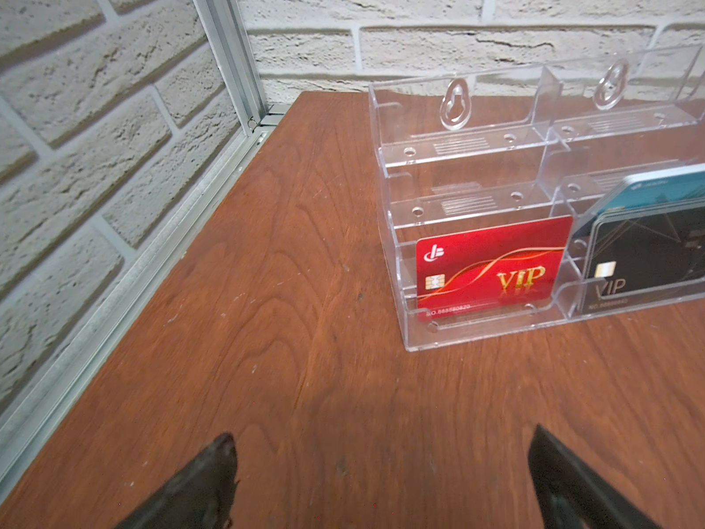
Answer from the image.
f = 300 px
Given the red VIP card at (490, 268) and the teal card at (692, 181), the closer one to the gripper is the red VIP card.
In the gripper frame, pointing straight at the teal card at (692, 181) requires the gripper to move up.
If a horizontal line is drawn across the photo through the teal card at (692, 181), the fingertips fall below it.
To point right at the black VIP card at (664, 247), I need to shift 0.16 metres to the right and 0.03 metres up.
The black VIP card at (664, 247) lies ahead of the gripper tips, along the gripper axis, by 0.09 metres.
